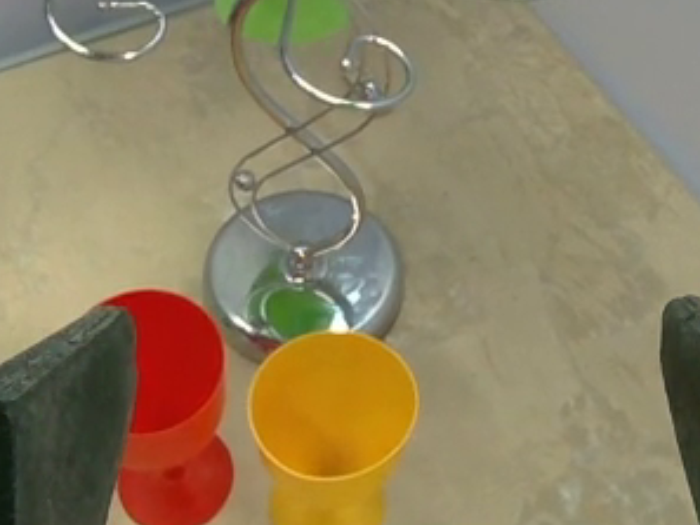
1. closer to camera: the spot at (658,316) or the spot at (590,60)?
The spot at (658,316)
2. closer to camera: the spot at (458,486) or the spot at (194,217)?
The spot at (458,486)
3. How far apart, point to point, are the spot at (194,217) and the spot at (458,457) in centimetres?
Approx. 27.4 centimeters
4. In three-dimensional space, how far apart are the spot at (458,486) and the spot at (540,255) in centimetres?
Approx. 20.0 centimeters
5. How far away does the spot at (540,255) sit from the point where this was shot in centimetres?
Approx. 72.3 centimeters
